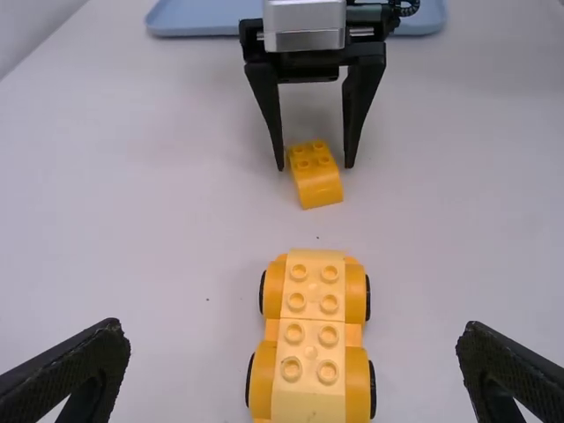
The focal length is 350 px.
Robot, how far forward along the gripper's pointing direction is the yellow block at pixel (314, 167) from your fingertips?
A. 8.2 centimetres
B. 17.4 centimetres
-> B. 17.4 centimetres
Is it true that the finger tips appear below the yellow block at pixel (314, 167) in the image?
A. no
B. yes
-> B. yes
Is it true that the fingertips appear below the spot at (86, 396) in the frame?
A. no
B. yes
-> A. no
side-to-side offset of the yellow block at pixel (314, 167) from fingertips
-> Right: 1.8 centimetres.
